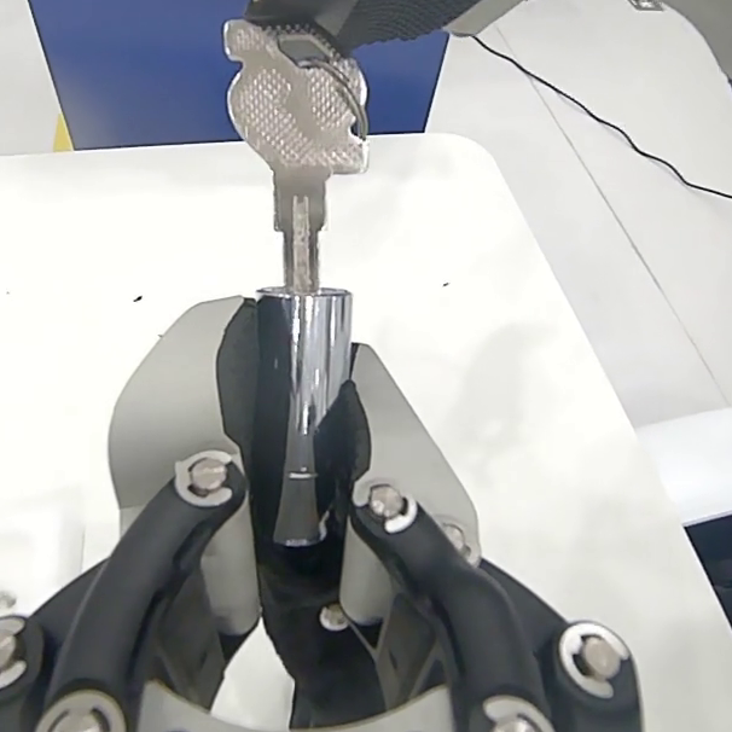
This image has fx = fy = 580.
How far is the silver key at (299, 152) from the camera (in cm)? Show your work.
Real span ≈ 4.9 cm
Opposite edges: (293, 27), (307, 293)
Apparent span = √((307 − 293)² + (293 − 27)²) = 266 px
Distance = focal length × real span / apparent span = 580 × 4.9 / 266 = 10.7 cm
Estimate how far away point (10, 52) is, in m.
1.677
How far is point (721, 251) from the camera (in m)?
1.432
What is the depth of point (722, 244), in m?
1.447
